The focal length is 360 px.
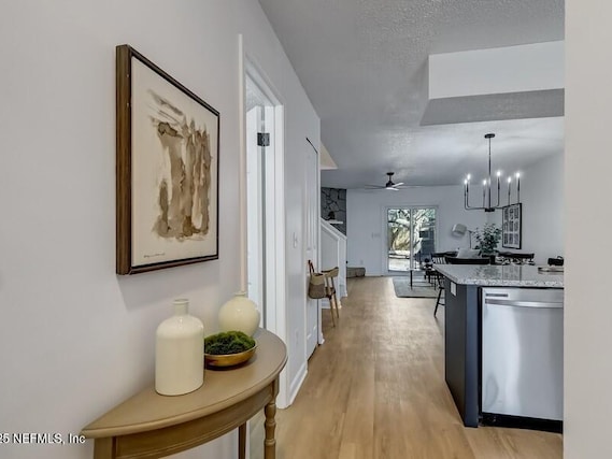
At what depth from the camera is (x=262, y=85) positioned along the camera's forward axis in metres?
2.15

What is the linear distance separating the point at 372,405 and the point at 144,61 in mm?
2484

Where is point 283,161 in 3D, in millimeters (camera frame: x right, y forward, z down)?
(-155, 2476, -471)

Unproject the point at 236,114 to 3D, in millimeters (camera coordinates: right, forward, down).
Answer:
(-334, 1714, -552)

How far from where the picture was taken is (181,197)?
118 centimetres

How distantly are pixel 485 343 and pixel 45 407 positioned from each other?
7.52ft

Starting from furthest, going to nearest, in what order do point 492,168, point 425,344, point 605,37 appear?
point 492,168 > point 425,344 > point 605,37

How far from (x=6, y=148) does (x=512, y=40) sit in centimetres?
273

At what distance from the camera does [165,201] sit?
1.09 meters

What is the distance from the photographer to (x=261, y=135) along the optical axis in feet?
8.06

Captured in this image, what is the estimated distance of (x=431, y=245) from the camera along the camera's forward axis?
33.1ft

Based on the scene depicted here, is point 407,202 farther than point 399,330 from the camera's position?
Yes

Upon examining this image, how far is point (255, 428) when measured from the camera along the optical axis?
233cm

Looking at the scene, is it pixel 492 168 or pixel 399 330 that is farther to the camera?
pixel 492 168

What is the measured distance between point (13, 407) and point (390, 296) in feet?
22.0

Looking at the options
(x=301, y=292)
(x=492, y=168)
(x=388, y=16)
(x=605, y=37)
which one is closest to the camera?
(x=605, y=37)

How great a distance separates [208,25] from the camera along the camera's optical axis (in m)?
1.45

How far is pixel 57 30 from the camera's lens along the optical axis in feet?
2.53

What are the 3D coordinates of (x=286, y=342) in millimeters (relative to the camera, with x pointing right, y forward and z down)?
(-133, 2490, 788)

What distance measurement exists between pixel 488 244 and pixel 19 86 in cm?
597

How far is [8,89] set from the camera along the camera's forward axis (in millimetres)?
667

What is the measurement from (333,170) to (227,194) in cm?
591

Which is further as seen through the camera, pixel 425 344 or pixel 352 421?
pixel 425 344
